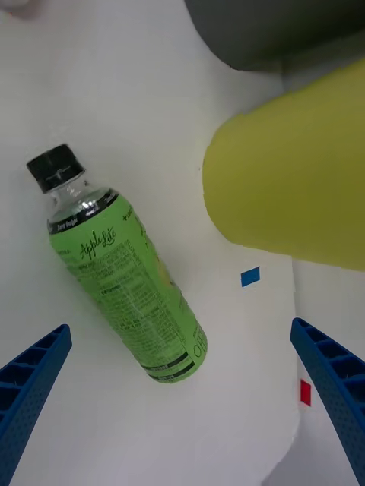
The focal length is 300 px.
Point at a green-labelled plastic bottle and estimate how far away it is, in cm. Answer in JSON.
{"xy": [125, 288], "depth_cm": 20.8}
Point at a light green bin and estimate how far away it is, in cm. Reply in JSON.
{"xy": [305, 190], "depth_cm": 22.5}
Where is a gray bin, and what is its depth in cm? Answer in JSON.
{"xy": [266, 30], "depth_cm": 26.8}
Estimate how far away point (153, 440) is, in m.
0.313
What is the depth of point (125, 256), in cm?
20.2
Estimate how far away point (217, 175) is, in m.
0.303
